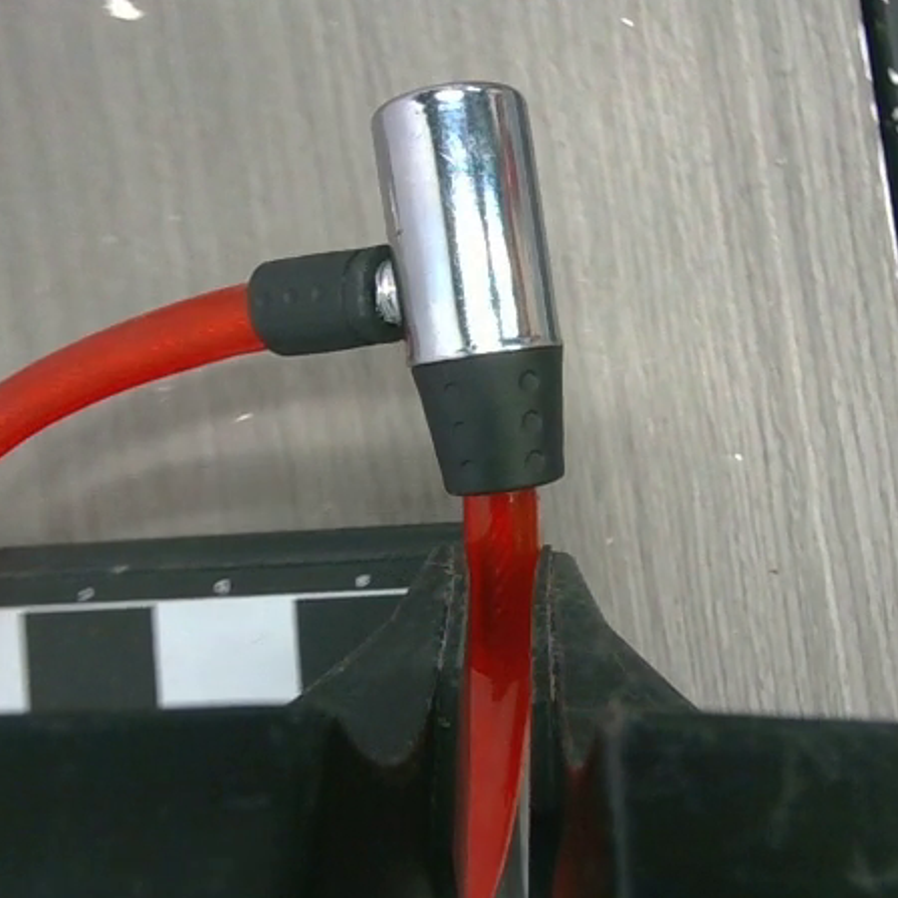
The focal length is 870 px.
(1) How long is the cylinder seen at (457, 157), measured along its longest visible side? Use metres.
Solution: 0.039 metres
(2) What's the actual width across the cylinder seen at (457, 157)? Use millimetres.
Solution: 23 millimetres
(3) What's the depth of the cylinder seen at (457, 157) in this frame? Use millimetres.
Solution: 124 millimetres
